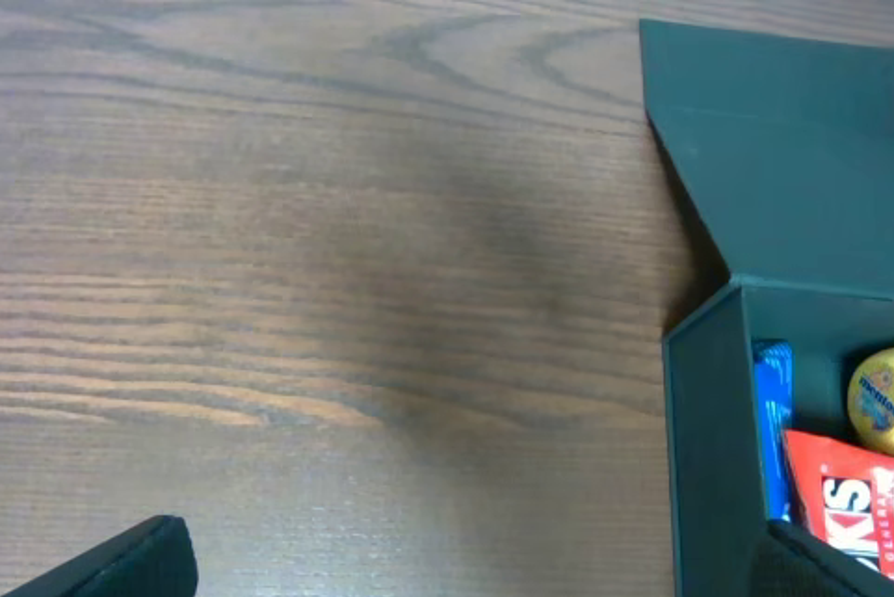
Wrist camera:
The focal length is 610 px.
1. Work out how far the gripper fingertips are from the lid. (Unit: cm)
32.9 centimetres
